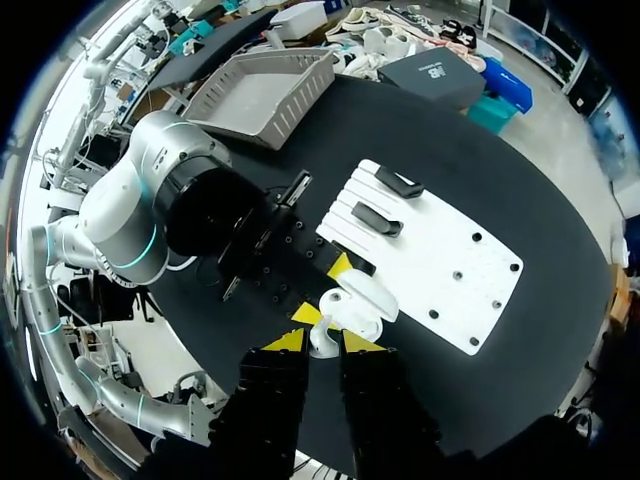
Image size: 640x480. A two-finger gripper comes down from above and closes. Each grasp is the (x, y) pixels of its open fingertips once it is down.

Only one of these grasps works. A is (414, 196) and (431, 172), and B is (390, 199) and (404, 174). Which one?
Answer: B

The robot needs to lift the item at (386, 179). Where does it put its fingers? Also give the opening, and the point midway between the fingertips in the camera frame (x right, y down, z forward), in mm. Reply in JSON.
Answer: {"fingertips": [[370, 177], [427, 194]], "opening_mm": 83, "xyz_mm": [102, -90, 268]}

